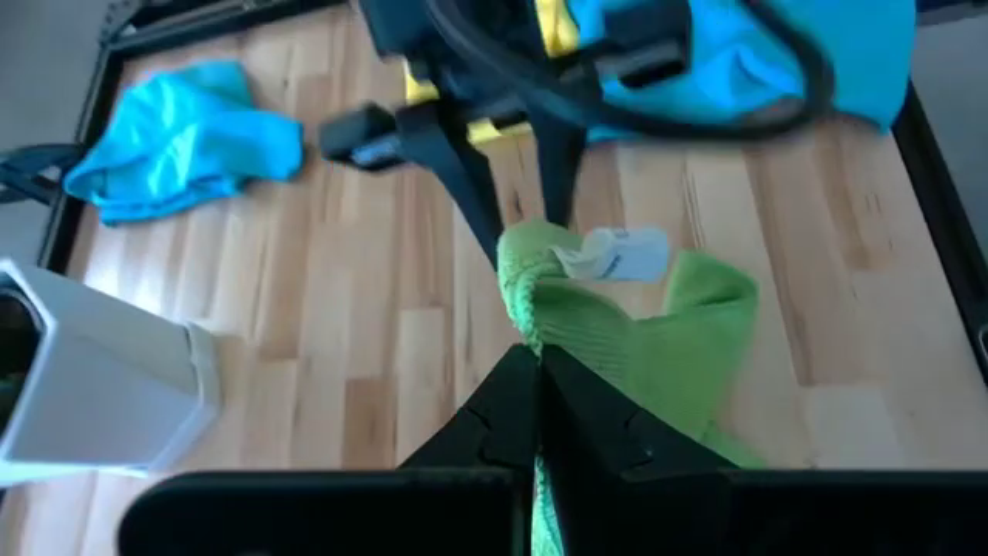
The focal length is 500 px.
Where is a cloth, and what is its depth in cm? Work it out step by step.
Location: (190, 141)
Endpoints: (157, 74), (197, 204)
Apparent size = √((197 − 157)² + (204 − 74)²) = 136 px
True size ≈ 13.1 cm
Distance from the camera = focal length × true size / apparent size = 500 × 13.1 / 136 = 48.2 cm
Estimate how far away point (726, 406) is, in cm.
30.8
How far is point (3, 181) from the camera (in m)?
0.534
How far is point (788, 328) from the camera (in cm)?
31.4
